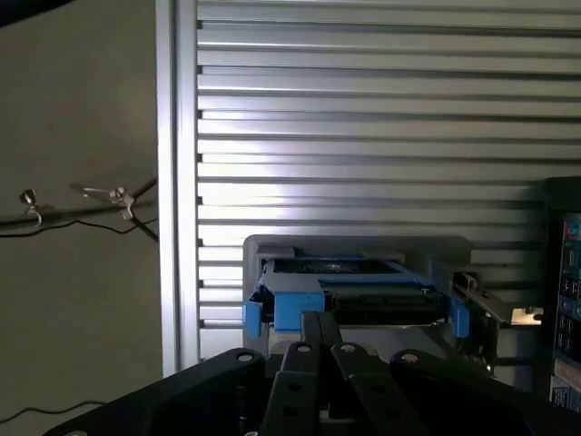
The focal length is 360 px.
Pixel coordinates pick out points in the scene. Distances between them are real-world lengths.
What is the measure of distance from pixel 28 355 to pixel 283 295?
148.2 cm

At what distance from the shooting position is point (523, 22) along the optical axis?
329 mm

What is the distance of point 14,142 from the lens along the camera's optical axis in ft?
3.917

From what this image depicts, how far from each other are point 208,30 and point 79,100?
3.554ft

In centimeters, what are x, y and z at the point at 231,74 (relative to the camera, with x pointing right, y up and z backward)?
(-5.4, 13.8, -33.2)

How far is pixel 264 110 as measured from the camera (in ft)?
1.100

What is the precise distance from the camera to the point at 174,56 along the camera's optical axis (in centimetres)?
33.2

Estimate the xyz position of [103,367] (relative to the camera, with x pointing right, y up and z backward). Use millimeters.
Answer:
(-660, -513, -1248)

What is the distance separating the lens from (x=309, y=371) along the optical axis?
94 mm

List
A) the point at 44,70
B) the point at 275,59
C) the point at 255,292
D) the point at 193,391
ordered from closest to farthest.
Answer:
the point at 193,391
the point at 255,292
the point at 275,59
the point at 44,70

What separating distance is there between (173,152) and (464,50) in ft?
0.950

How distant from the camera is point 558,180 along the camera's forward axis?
12.47 inches

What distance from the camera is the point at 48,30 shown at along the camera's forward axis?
1.169 m

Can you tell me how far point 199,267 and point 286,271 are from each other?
11.6cm

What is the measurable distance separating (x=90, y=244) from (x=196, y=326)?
41.24 inches

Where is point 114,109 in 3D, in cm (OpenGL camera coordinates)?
(-58.3, 37.4, -117.9)

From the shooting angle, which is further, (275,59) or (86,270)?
(86,270)

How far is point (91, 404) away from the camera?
49.73 inches

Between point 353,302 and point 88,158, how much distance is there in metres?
1.255

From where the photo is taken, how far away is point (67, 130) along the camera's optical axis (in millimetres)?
1188

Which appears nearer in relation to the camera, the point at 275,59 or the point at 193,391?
the point at 193,391

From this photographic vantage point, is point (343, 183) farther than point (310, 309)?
Yes

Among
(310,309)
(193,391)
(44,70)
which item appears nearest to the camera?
(193,391)
